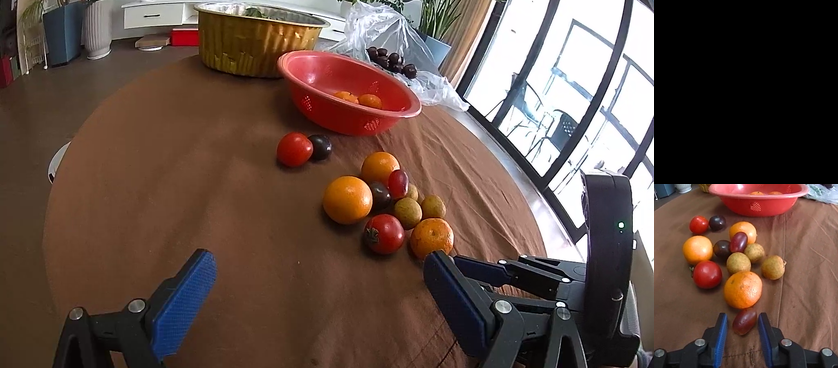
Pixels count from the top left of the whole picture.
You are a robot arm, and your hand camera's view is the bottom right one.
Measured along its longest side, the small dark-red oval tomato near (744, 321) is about 2.7 centimeters.
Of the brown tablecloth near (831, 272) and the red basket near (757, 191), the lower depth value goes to the brown tablecloth.
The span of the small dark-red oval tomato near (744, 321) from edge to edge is 1.9 centimeters.
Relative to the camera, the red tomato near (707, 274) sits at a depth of 13.8 centimeters.
